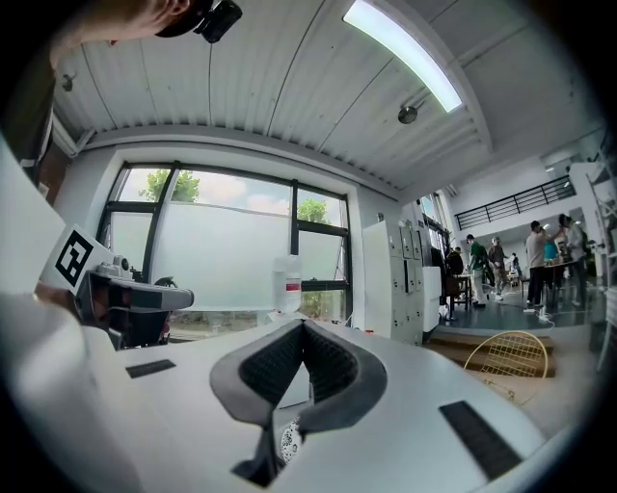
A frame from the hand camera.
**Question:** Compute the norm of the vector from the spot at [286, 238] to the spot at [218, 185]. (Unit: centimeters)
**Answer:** 111.9 cm.

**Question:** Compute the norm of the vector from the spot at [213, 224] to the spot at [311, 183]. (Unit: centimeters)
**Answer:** 145.7 cm.

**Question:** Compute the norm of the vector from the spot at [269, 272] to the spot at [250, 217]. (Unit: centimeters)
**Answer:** 71.1 cm.

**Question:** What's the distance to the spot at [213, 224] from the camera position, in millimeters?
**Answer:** 1511 mm.

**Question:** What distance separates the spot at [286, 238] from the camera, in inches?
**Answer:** 72.7 in.

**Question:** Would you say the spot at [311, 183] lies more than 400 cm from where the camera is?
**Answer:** No.

